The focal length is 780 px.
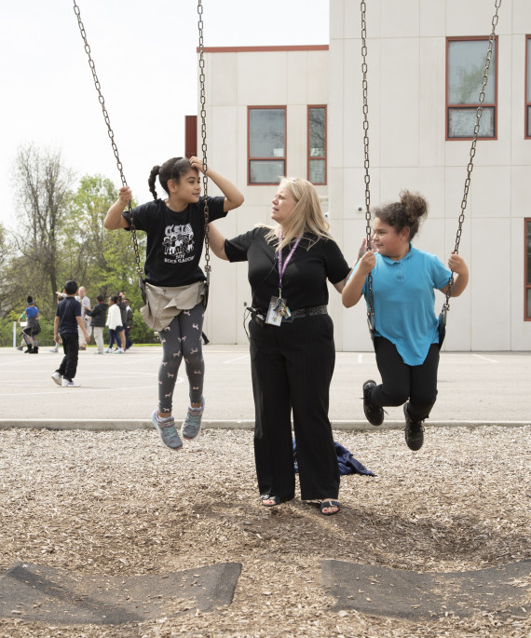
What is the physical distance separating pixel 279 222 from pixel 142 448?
3.15 metres

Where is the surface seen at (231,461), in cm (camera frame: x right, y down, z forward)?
(-29, 120, 656)

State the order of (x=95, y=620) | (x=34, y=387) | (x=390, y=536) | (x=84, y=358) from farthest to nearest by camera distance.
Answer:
1. (x=84, y=358)
2. (x=34, y=387)
3. (x=390, y=536)
4. (x=95, y=620)

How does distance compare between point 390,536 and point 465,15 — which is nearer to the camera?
point 390,536

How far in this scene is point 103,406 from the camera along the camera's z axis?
33.4 ft

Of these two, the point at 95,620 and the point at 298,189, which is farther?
the point at 298,189

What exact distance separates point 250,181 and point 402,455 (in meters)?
20.4

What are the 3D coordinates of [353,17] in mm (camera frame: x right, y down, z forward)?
(2542, -8715, 22500)

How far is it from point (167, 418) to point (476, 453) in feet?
9.35

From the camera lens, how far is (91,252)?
4788 cm

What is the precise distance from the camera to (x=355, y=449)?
281 inches

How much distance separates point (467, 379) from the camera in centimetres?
1389

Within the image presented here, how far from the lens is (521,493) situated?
5457mm

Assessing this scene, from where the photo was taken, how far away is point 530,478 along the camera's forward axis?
5871 mm

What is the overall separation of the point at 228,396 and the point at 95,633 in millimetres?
8045

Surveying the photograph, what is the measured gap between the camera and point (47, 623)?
329cm

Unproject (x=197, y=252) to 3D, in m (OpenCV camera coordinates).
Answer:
(-0.46, -0.46, 5.36)

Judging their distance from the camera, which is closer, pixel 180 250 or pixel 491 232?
pixel 180 250

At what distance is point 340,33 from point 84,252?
28.6 metres

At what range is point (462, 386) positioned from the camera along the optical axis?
1273cm

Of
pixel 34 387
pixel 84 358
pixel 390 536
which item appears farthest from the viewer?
pixel 84 358

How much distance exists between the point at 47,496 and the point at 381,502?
2298 millimetres

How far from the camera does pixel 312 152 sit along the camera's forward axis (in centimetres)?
2681
